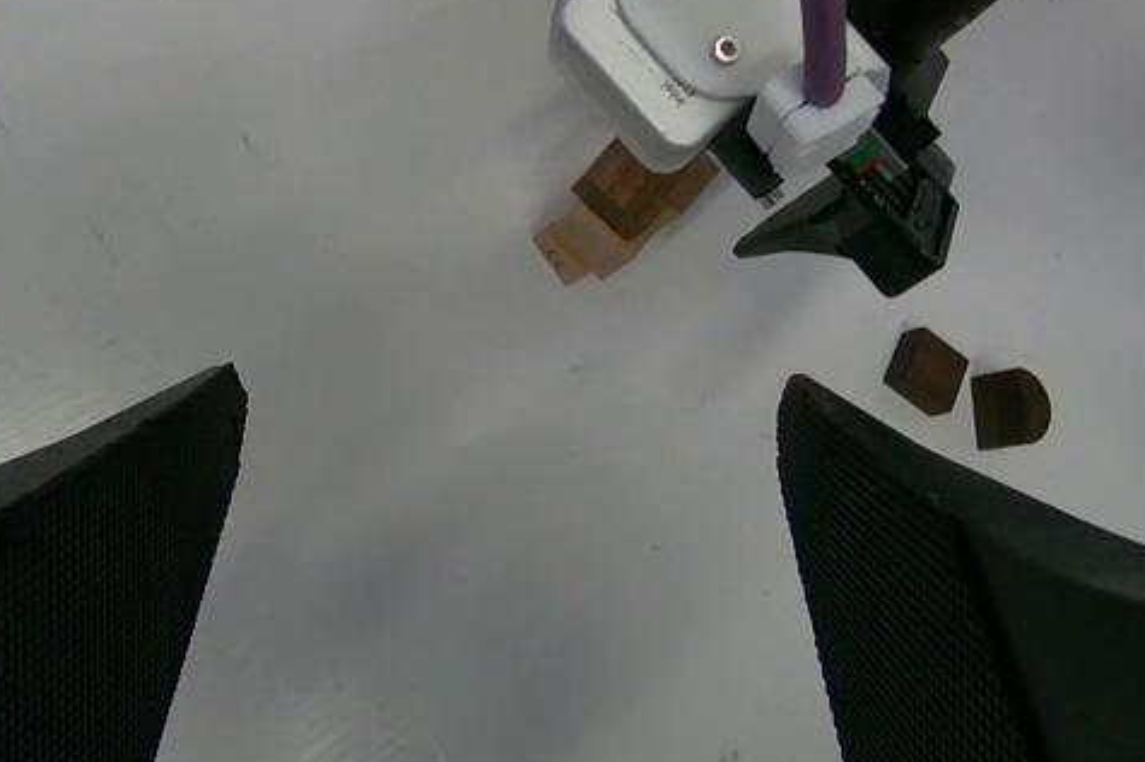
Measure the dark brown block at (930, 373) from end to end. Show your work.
Physical size: about 3.2 cm
Edges: (897, 350), (956, 392)
Size in the image = sqrt((956 - 897)^2 + (392 - 350)^2) = 72 px
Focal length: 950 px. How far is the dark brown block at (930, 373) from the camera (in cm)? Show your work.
Depth = focal length * physical size / size in the image = 950 * 3.2 / 72 = 42.2 cm
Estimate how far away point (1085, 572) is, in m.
0.074
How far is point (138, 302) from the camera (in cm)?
33.2
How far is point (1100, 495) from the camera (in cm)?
46.3
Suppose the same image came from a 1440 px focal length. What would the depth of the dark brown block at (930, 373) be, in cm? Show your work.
Depth = focal length * physical size / size in the image = 1440 * 3.2 / 72 = 64.0 cm
